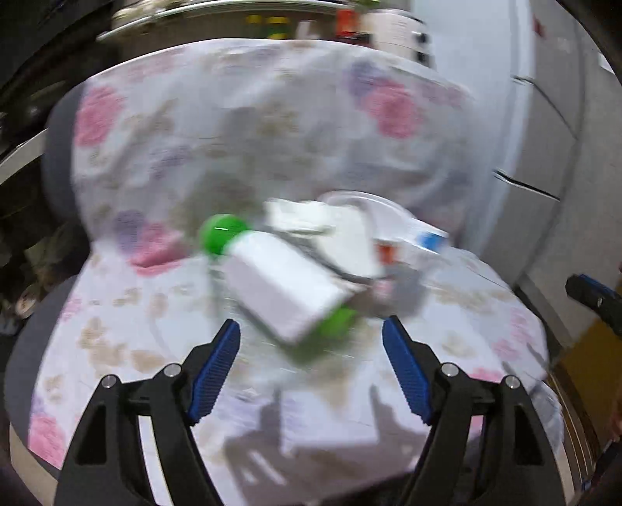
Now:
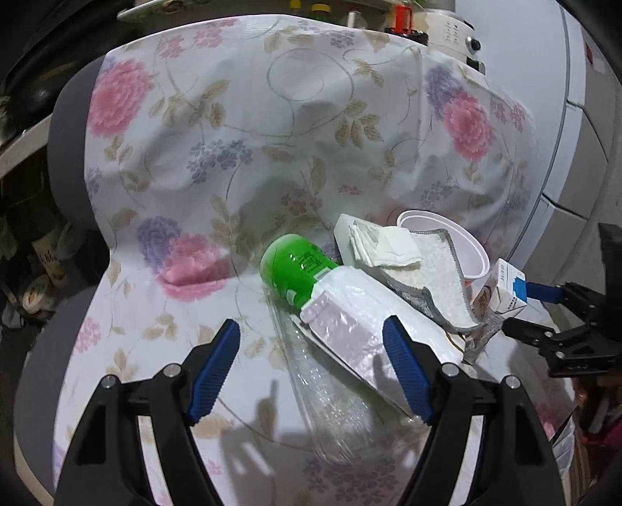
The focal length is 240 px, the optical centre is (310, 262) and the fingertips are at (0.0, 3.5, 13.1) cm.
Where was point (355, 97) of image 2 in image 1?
[275, 98]
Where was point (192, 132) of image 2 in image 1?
[152, 141]
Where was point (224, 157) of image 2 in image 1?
[175, 158]
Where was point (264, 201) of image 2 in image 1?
[206, 191]
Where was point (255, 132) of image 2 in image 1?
[197, 136]
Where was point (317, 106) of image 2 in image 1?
[244, 111]
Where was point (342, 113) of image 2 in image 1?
[265, 114]
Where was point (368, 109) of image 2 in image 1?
[289, 107]
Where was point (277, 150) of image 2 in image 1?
[214, 149]
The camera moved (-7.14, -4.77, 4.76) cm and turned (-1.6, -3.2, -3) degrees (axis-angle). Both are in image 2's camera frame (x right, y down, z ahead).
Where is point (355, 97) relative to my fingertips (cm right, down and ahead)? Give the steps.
In image 1: (275, 98)
Lens distortion: too large to triangulate
Depth by eye ≈ 22.4 cm
Right of the camera ≈ 5.2 cm
Down from the camera ≈ -18.9 cm
Offset = (right, down, depth) - fingertips = (5.2, -18.9, 22.4) - (0.0, 3.5, 13.1) = (5.2, -22.4, 9.3) cm
Between the fingers? no
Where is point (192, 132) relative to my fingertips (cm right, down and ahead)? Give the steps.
In image 1: (152, 141)
Lens distortion: too large to triangulate
Depth by eye ≈ 21.2 cm
Right of the camera ≈ -13.0 cm
Down from the camera ≈ -14.2 cm
Offset = (right, down, depth) - fingertips = (-13.0, -14.2, 21.2) - (0.0, 3.5, 13.1) = (-13.0, -17.7, 8.1) cm
Between the fingers? no
